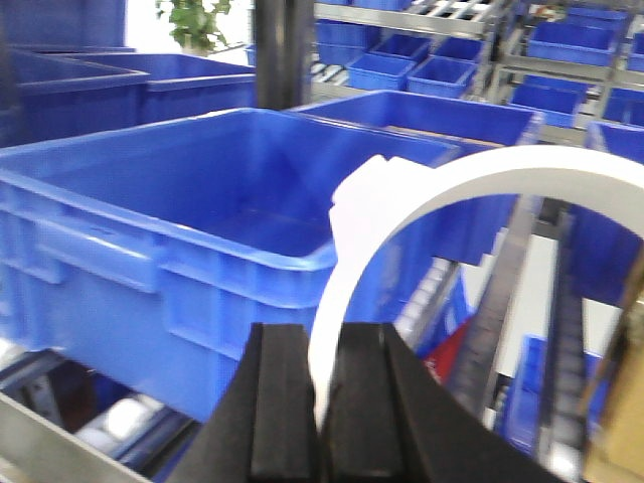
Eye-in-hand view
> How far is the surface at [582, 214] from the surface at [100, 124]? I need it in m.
roughly 0.702 meters
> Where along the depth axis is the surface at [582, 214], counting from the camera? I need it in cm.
About 66.1 centimeters from the camera.
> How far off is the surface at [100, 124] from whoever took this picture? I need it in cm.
77.3 centimeters or so.
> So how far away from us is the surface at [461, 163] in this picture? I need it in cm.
10.9 centimeters from the camera.
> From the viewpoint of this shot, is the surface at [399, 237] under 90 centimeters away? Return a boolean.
true
